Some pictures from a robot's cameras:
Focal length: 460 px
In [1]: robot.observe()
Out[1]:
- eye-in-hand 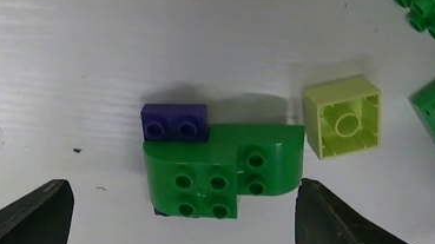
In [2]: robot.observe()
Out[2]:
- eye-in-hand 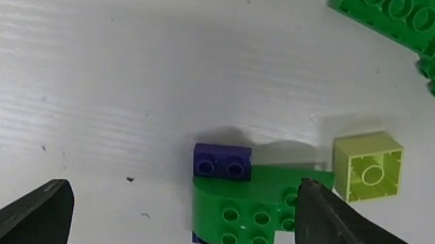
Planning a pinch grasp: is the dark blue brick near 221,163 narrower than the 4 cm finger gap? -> Yes
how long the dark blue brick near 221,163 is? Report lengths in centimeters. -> 3.1
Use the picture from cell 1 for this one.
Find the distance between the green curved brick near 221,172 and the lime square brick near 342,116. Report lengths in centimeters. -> 6.7
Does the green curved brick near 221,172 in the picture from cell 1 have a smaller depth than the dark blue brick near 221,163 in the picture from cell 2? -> Yes
